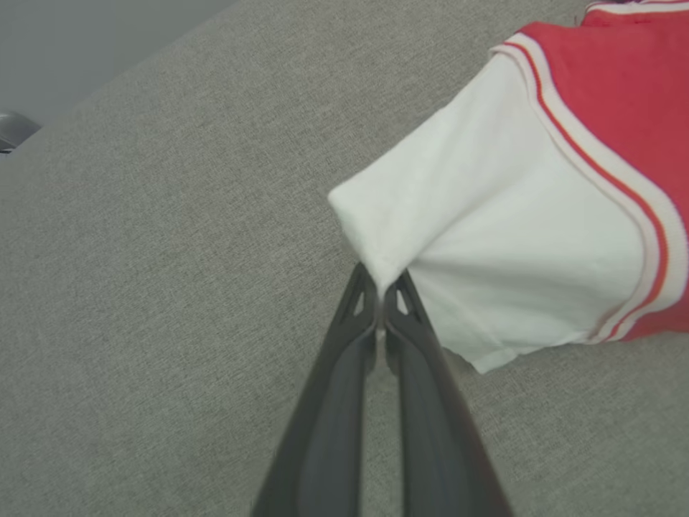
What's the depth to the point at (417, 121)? About 195 mm from the camera.
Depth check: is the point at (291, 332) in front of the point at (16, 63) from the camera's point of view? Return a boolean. true
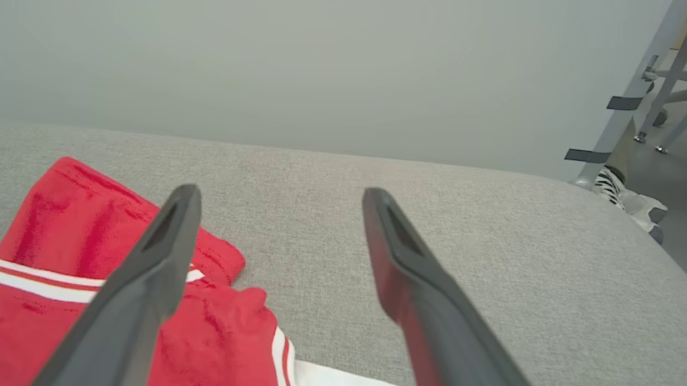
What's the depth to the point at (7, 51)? About 584 mm from the camera.
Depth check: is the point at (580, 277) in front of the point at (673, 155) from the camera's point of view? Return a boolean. true
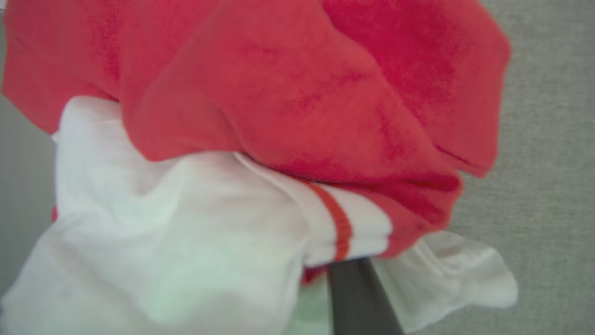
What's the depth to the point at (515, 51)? About 79 mm from the camera.
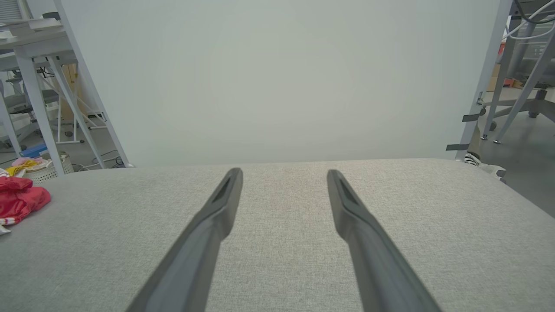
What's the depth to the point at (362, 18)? About 522 mm from the camera.
